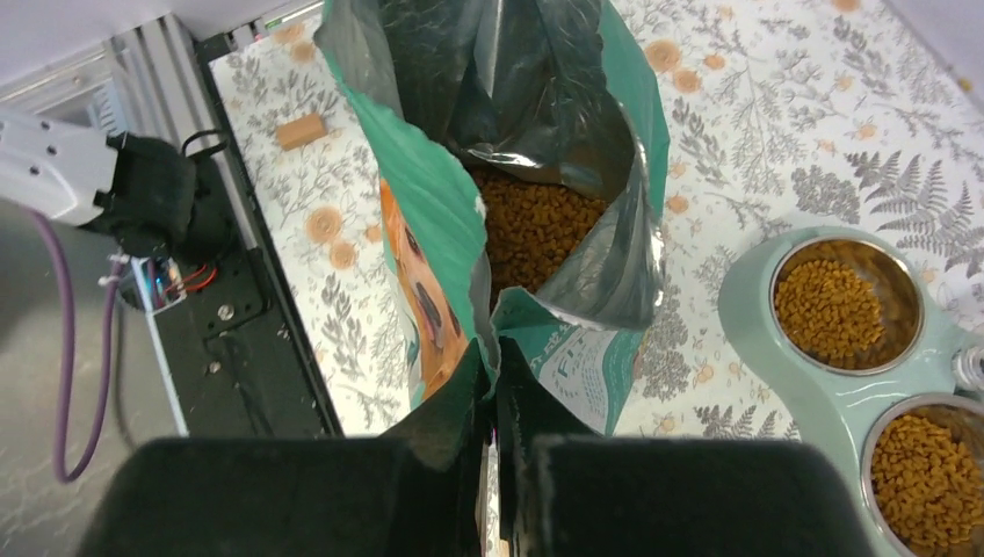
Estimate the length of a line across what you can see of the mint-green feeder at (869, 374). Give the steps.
Physical size ≈ 14.3 cm
Edge pixels: (799, 424), (949, 319)
Apparent size = √((949 - 799)² + (424 - 319)²) = 183 px
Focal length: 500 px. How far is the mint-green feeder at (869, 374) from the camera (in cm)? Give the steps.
Distance from the camera = focal length · physical size / apparent size = 500 · 14.3 / 183 = 39.1 cm
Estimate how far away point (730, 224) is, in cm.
48.8
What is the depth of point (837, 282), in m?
0.44
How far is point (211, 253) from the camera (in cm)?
49.7
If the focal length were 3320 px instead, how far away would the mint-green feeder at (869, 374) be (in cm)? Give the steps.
Distance from the camera = focal length · physical size / apparent size = 3320 · 14.3 / 183 = 259.4 cm
